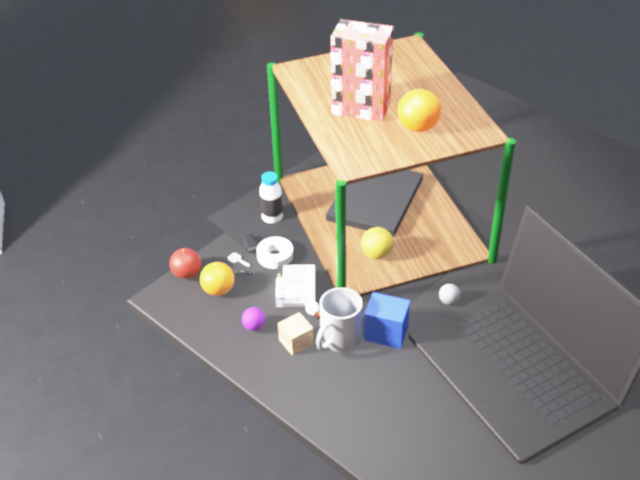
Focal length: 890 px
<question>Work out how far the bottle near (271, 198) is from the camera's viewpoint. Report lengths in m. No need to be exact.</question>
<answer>1.8</answer>
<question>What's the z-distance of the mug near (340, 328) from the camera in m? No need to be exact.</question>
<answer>1.6</answer>
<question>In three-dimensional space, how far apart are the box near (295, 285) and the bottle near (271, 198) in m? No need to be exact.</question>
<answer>0.2</answer>
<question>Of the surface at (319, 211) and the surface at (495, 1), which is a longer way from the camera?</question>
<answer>surface at (495, 1)</answer>
